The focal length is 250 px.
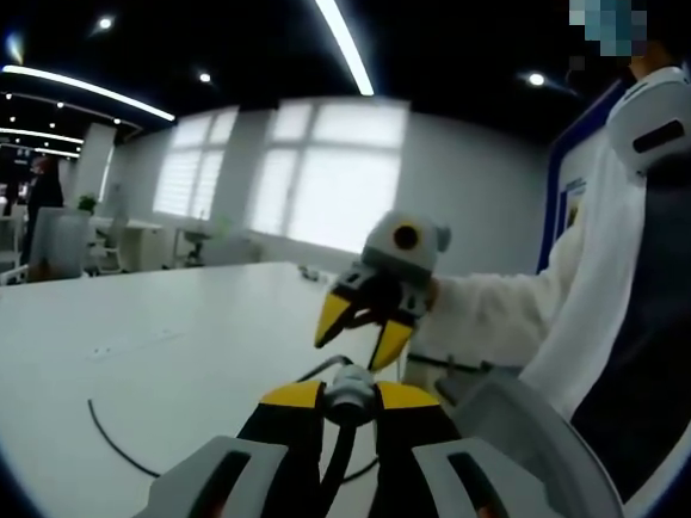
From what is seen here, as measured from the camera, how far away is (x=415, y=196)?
90.85 inches

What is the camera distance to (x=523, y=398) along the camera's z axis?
18.6cm

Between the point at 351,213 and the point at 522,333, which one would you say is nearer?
the point at 522,333

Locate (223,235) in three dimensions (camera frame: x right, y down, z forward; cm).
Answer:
(-150.5, -29.7, 286.1)

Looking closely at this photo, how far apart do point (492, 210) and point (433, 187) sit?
62.2 centimetres

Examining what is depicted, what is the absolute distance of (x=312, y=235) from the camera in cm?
260.2

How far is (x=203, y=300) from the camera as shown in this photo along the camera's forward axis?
0.836 meters

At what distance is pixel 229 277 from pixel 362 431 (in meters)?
1.101

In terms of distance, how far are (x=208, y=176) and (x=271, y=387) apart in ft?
10.887

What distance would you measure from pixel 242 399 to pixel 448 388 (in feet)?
3.396

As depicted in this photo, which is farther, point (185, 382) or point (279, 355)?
point (279, 355)

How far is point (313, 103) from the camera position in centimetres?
254.5

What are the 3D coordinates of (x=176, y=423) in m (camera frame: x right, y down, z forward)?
(-0.271, 0.258, 0.269)

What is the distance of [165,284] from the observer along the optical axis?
86.4 cm

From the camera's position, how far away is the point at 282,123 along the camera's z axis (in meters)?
2.649

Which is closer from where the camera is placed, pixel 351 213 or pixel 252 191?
pixel 351 213

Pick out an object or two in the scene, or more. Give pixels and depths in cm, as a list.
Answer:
- gland (350, 387): 9.1 cm

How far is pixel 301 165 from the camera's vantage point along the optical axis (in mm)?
2600
